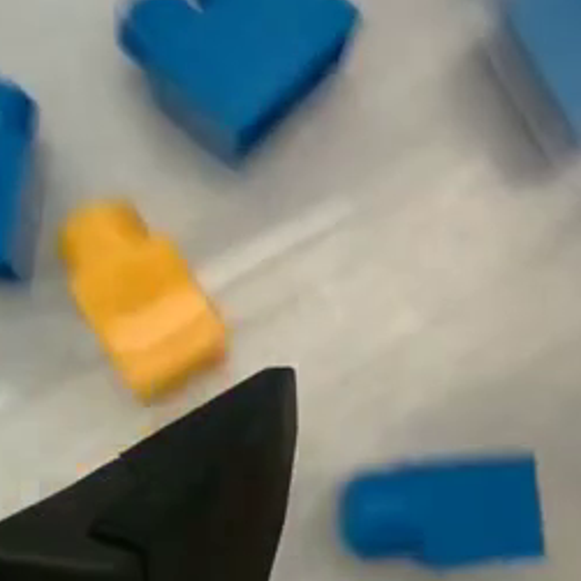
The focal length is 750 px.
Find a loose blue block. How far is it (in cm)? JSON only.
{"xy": [440, 512], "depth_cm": 22.4}
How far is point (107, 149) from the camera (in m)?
0.257
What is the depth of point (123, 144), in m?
0.259
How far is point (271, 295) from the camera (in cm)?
25.9
